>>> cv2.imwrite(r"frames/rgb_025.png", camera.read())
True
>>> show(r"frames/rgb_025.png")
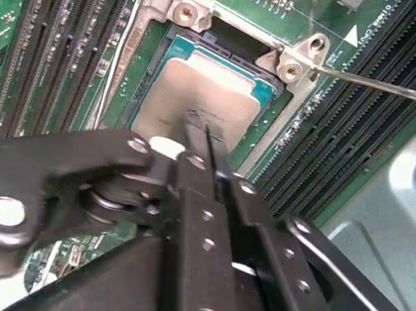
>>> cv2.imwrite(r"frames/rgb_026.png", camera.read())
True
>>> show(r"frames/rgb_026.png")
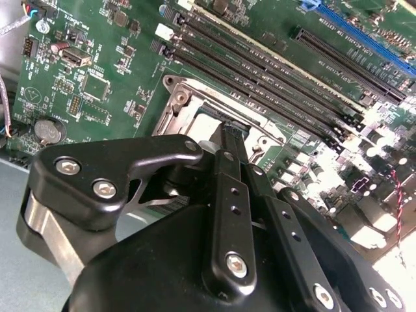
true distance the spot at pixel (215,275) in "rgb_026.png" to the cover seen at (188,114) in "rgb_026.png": 136 mm
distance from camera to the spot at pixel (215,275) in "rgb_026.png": 61 mm
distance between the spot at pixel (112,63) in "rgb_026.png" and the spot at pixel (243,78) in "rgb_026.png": 91 mm
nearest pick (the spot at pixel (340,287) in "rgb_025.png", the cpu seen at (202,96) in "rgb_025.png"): the spot at pixel (340,287) in "rgb_025.png"
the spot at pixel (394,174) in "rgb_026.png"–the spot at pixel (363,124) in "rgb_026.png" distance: 50 mm
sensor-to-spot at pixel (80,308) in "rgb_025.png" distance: 62 mm
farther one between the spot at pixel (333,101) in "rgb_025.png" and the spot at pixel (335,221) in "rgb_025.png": the spot at pixel (335,221) in "rgb_025.png"
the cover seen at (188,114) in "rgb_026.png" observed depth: 184 mm
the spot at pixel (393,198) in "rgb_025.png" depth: 181 mm
